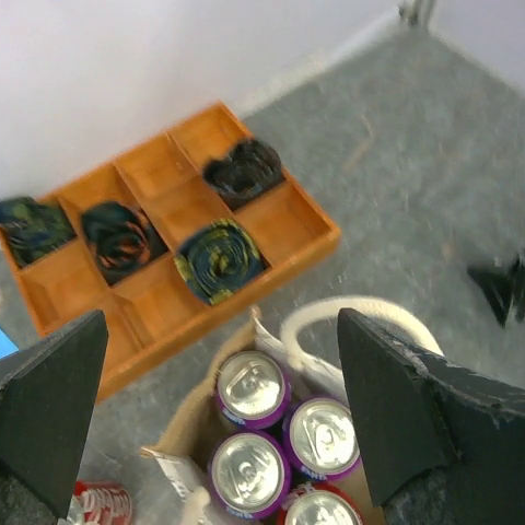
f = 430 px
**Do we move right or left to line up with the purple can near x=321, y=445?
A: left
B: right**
B

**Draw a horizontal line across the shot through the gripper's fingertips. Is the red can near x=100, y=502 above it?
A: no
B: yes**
A

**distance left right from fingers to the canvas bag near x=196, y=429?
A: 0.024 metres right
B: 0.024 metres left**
B

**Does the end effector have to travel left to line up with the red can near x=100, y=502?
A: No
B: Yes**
B

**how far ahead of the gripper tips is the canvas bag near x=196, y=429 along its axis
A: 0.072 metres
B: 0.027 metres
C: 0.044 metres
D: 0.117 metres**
C

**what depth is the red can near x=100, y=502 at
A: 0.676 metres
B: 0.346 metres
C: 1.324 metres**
B

